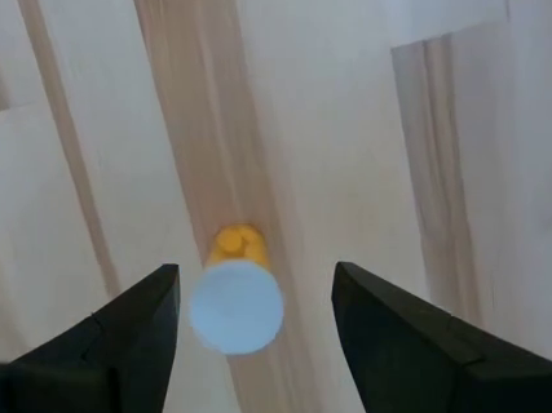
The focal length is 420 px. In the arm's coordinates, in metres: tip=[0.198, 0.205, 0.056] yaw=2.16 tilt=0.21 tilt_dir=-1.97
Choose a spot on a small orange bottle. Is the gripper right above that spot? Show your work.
Small orange bottle: at (237, 302)
Where the gripper would land: (260, 273)
Gap right in the picture ≈ -0.007 m
Gap up in the picture ≈ -0.009 m
Picture right, in the arm's axes = (cos(yaw), sin(yaw)) = (cos(2.16), sin(2.16)) = (-0.556, 0.831)
Picture up, in the arm's axes = (-sin(yaw), cos(yaw)) = (-0.831, -0.556)
Move = gap right × picture right + gap up × picture up = -0.007 × (-0.556, 0.831) + (-0.009) × (-0.831, -0.556) = (0.011, -0.001) m
New position = tip + move = (0.198, 0.205) + (0.011, -0.001) = (0.209, 0.204) m
Length of the move = √(0.011² + (-0.001)²) = 0.011 m
Lined up (within 0.02 m)? 0.011 < 0.02, so yes
